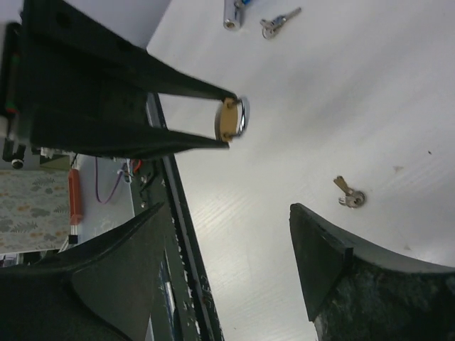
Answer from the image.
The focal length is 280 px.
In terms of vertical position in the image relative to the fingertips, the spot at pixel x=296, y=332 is further down.
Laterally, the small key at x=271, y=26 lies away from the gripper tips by 5 cm to the right.
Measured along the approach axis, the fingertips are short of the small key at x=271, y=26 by 28 cm.
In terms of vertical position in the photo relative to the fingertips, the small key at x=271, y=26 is further up.
